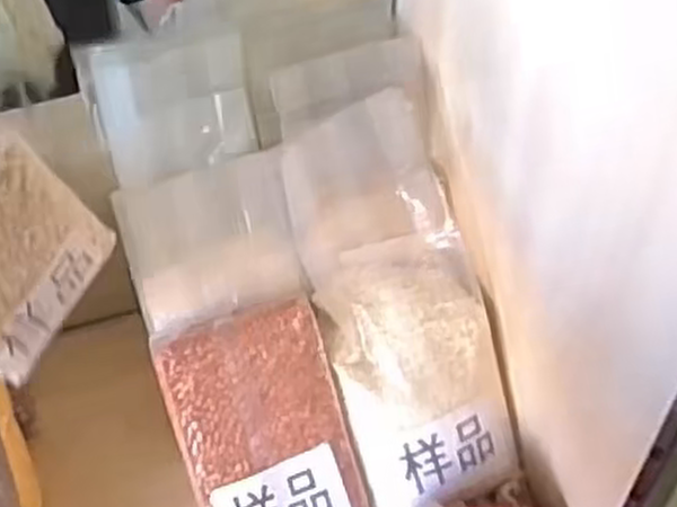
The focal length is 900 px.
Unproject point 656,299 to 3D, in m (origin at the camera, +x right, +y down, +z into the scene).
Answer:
(0.120, 0.016, 0.371)

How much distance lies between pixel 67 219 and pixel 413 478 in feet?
0.82

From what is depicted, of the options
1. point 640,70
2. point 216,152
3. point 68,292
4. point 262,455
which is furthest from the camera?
point 216,152

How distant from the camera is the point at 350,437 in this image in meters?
0.52

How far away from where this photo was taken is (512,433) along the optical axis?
55.0cm

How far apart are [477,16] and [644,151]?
13.3cm

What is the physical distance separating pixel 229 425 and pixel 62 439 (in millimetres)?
153

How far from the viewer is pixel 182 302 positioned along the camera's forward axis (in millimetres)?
511

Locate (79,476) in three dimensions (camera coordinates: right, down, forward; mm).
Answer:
(-164, 141, 562)

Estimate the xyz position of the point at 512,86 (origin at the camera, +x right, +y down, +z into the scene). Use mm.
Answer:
(81, -80, 436)

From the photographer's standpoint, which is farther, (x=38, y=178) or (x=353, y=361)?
(x=353, y=361)

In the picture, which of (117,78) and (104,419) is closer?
(117,78)

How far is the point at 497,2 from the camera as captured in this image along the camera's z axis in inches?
16.79

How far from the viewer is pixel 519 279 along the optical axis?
493 millimetres

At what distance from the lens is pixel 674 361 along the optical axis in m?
0.37

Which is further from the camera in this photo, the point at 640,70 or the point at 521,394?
the point at 521,394

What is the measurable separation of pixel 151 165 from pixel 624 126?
27.8 centimetres

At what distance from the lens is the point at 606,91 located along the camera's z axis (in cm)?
36.2

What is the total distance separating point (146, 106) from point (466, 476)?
0.919 feet

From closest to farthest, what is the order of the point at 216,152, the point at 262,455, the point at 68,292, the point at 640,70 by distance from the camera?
the point at 640,70
the point at 68,292
the point at 262,455
the point at 216,152

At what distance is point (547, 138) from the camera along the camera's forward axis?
0.42 metres

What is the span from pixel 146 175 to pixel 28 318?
0.15 meters

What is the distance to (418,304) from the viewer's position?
1.718ft
